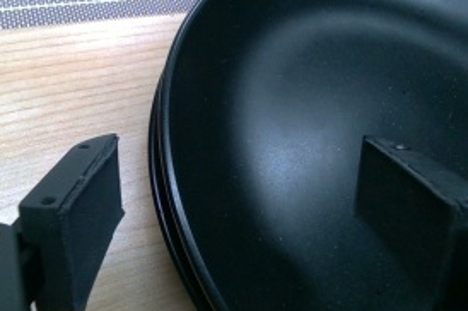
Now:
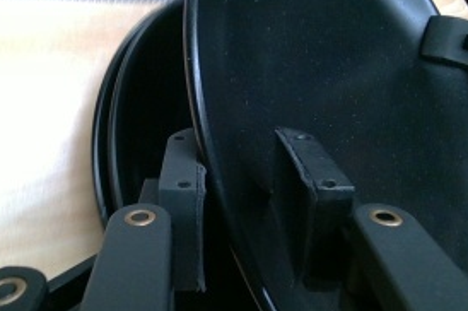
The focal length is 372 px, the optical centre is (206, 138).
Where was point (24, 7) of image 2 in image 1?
[88, 29]
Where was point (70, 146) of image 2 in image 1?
[132, 154]
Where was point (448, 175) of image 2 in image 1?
out of view
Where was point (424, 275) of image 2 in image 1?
on the gripper
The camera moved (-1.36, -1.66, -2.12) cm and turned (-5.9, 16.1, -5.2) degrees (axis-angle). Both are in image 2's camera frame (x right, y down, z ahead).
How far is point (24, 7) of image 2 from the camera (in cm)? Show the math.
Match in image 1: (88, 29)
Lens distortion: small
Corrected for the turn = (88, 29) rotated by (5.9, -16.1, 5.2) degrees = (-35, -51)
Parallax in x = -35 - 24 = -59 px
Pixels from centre = -35 - 206 = -241 px
Depth = (focal length * move right - pixels from centre * move ahead) / parallax = (372 * (-1.36) - (-241) * (-2.12)) / (-59) = (-505.92 - 510.92) / (-59) = -1016.84 / (-59) = 17.2 cm
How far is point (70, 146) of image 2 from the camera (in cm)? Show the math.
Match in image 1: (132, 154)
Lens distortion: small
Corrected for the turn = (132, 154) rotated by (5.9, -16.1, 5.2) degrees = (14, 102)
Parallax in x = 14 - 70 = -56 px
Pixels from centre = 14 - 206 = -192 px
Depth = (focal length * move right - pixels from centre * move ahead) / parallax = (372 * (-1.36) - (-192) * (-2.12)) / (-56) = (-505.92 - 407.04) / (-56) = -912.96 / (-56) = 16.3 cm
